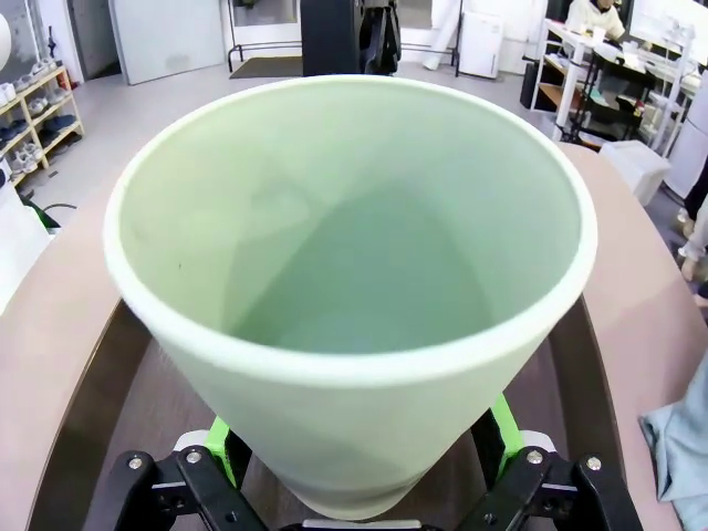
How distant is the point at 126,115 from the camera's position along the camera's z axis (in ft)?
8.784

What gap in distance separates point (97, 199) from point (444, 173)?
1.268ft

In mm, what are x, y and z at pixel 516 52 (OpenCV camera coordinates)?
(1528, -2136, 3188)

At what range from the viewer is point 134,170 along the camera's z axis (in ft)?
0.220

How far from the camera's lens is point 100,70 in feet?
12.497

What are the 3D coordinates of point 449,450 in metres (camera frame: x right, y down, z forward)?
(0.048, 0.087, 0.186)

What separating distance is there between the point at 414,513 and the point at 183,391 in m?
0.140

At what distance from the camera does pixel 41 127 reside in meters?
2.223

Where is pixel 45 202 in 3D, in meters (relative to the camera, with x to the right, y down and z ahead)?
(-1.860, -0.446, 1.875)

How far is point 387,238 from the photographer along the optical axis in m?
0.123

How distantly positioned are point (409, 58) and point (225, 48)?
1776mm

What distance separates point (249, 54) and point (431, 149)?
4066mm

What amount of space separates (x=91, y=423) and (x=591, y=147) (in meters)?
2.674

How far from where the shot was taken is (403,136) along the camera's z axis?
105 mm

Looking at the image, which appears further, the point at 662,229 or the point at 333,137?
the point at 662,229

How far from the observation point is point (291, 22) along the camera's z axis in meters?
3.143

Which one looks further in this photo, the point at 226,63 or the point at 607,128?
the point at 226,63

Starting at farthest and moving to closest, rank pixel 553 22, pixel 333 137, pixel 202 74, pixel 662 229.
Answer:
pixel 202 74 → pixel 553 22 → pixel 662 229 → pixel 333 137

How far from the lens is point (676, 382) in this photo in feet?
0.683

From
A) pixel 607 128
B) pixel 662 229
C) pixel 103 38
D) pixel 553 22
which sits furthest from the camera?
pixel 103 38

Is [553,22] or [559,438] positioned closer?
[559,438]

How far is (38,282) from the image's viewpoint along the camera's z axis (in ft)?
0.892

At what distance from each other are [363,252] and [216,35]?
4.055 meters
